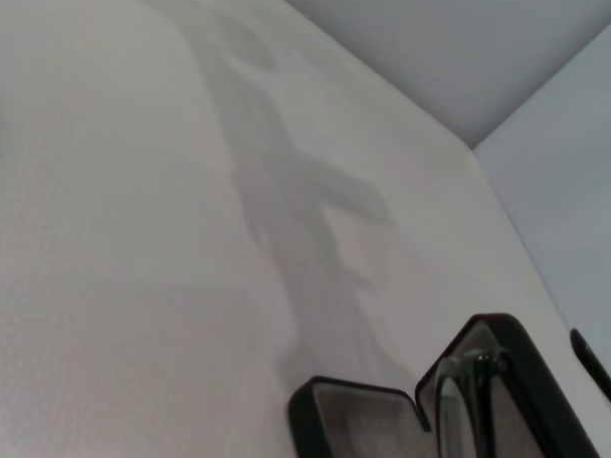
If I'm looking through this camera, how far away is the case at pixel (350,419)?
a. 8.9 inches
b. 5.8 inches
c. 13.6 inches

a. 8.9 inches

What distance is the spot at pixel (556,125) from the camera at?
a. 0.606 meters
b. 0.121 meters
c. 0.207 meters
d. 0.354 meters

a. 0.606 meters

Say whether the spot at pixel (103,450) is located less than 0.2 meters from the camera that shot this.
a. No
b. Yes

b. Yes

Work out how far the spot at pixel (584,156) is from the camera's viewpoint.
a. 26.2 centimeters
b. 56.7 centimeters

b. 56.7 centimeters

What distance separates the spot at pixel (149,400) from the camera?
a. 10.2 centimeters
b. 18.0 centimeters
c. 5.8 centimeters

b. 18.0 centimeters

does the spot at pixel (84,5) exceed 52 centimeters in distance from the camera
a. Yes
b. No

b. No

